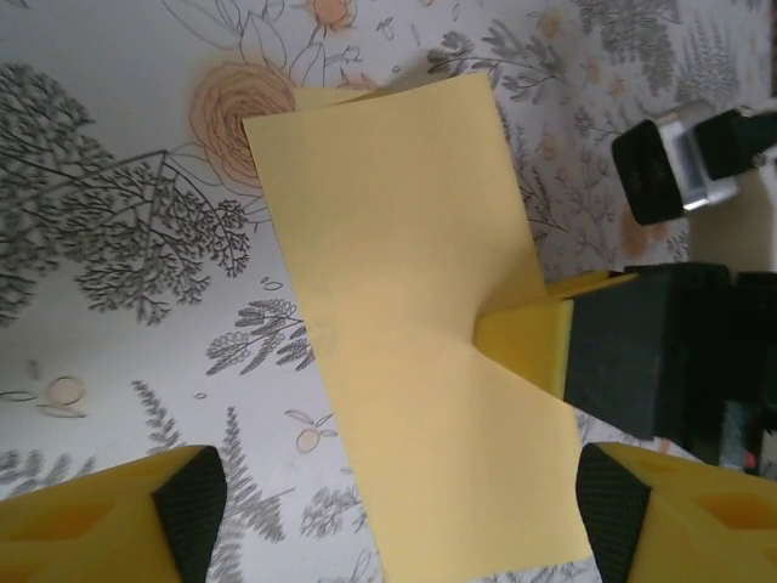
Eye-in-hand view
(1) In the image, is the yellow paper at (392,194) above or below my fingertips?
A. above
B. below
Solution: A. above
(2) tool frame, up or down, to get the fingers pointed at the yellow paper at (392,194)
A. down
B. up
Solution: B. up
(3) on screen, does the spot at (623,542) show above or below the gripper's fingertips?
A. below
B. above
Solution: A. below
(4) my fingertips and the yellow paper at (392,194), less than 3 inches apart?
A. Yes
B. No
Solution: B. No
